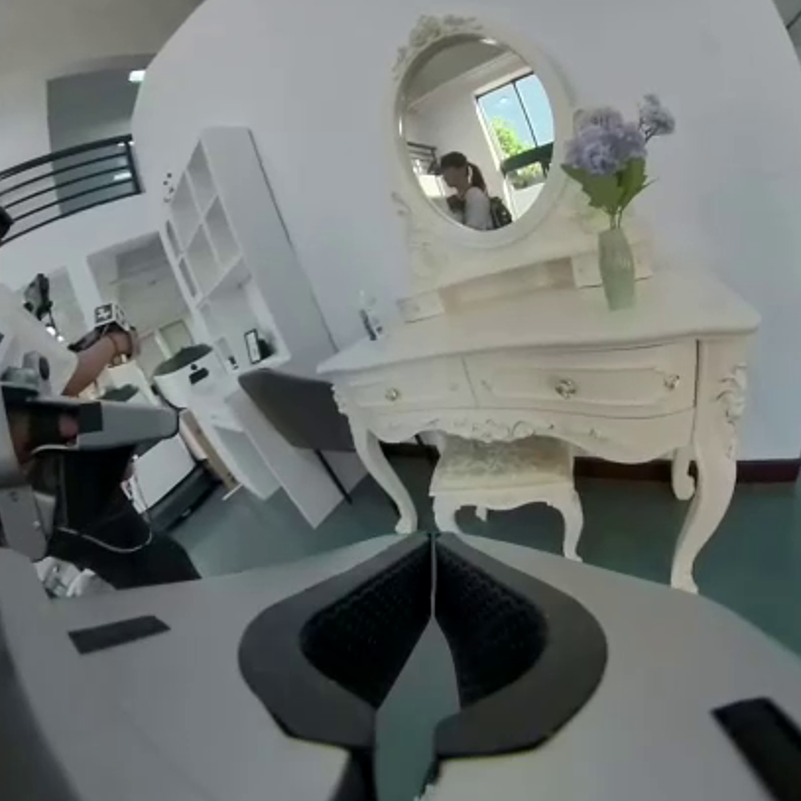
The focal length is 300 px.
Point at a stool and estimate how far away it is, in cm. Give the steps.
Location: (504, 473)
Opposite edges: (429, 493), (577, 498)
Apparent size = √((577 − 429)² + (498 − 493)²) = 148 px
Physical size ≈ 36.4 cm
Depth = focal length × physical size / apparent size = 300 × 36.4 / 148 = 73.8 cm
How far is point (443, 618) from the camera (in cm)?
9.4
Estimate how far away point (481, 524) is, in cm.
105.7
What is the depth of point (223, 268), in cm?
121.7
